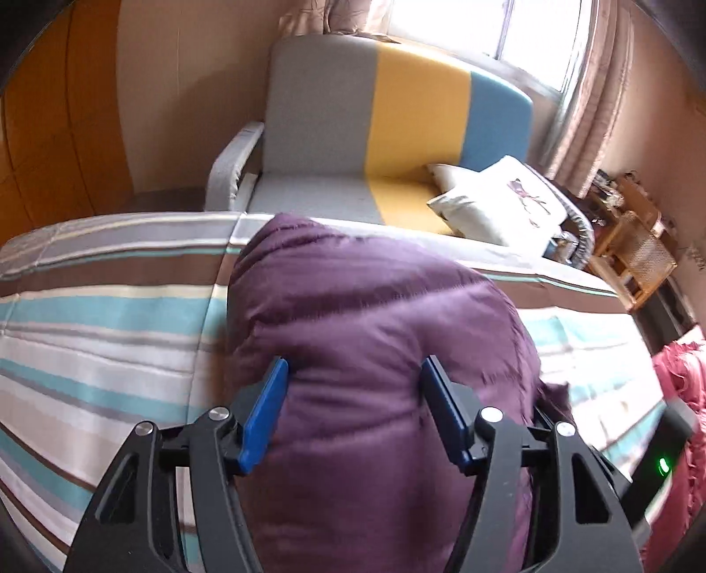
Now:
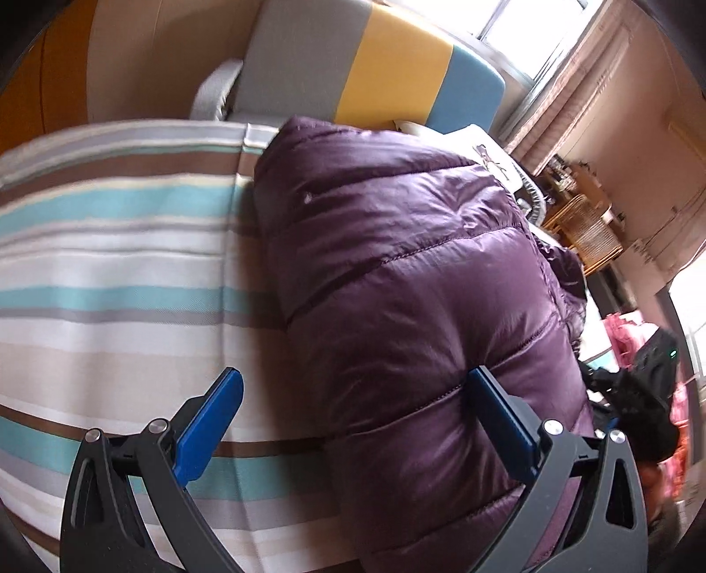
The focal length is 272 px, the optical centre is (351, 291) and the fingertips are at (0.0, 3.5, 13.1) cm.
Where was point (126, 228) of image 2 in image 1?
[123, 339]
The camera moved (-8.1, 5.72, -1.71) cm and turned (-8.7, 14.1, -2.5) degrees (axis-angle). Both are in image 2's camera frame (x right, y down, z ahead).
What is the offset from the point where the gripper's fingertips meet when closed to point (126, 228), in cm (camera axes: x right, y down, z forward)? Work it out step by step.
Match in image 1: (123, 339)
Lens distortion: too large to triangulate
Estimated depth: about 14.5 cm
Right of the camera: about -16.6 cm
Down from the camera: about -4.7 cm
From the fingertips = (right, down, depth) - fingertips = (-16.6, -4.7, 14.5) - (0.0, 3.5, 13.1) = (-16.6, -8.2, 1.4) cm
Between the fingers? no
